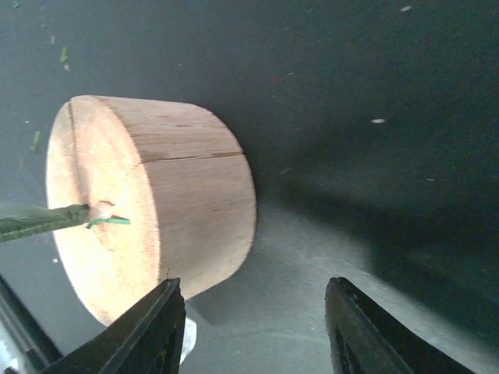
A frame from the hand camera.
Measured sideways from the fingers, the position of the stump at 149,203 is 3.3 centimeters left.
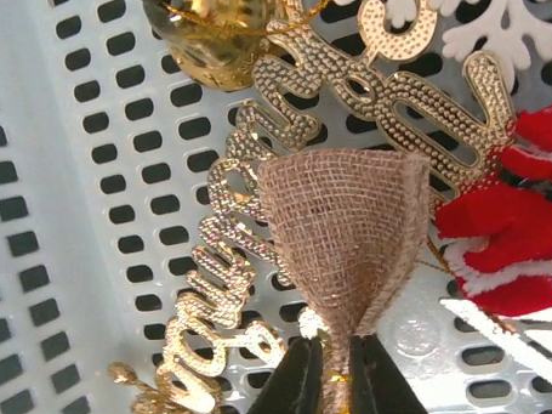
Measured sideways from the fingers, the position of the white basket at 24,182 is 9.1 centimeters left.
